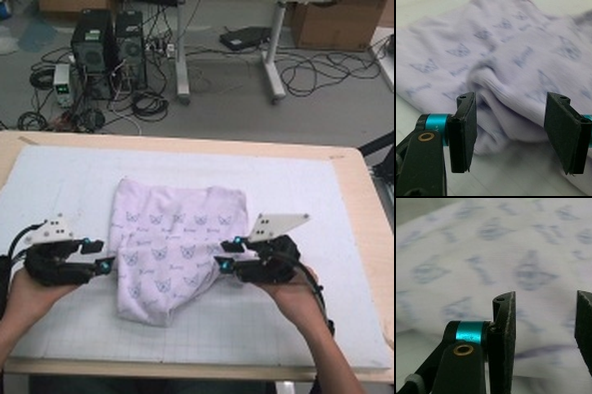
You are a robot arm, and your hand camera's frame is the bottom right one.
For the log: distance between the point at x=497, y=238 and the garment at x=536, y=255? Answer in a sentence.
Between the point at x=497, y=238 and the garment at x=536, y=255, the distance is 53 mm.
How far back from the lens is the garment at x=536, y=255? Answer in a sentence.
Looking through the camera, the garment at x=536, y=255 is about 241 mm away.
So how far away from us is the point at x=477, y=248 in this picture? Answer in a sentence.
The photo places the point at x=477, y=248 at a depth of 256 mm.
